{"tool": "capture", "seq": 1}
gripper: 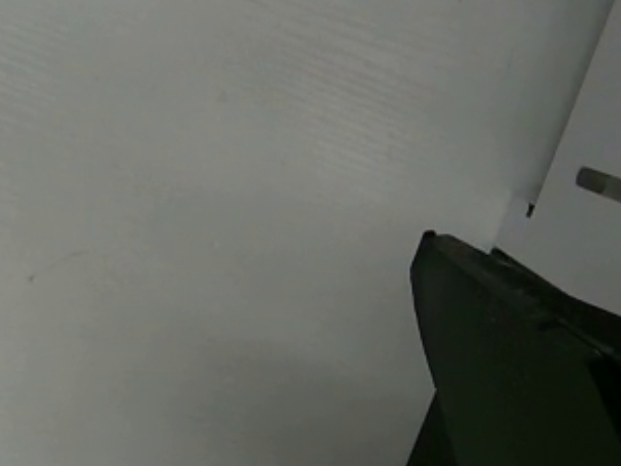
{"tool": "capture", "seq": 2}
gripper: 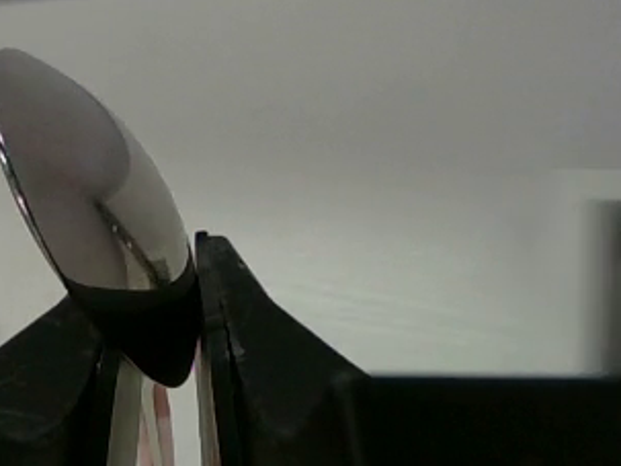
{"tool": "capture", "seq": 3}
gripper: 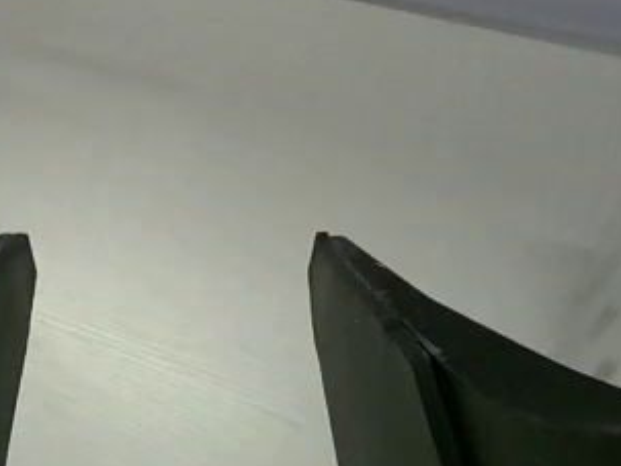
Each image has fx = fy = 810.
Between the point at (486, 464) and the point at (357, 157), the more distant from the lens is the point at (357, 157).
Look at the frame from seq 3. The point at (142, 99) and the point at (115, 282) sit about 13.9cm from each other.
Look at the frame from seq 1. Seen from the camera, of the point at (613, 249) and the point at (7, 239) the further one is the point at (7, 239).
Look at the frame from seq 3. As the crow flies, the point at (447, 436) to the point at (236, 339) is 40.8cm.
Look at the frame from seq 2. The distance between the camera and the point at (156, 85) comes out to 53.3cm.
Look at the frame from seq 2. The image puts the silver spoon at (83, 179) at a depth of 10.8cm.
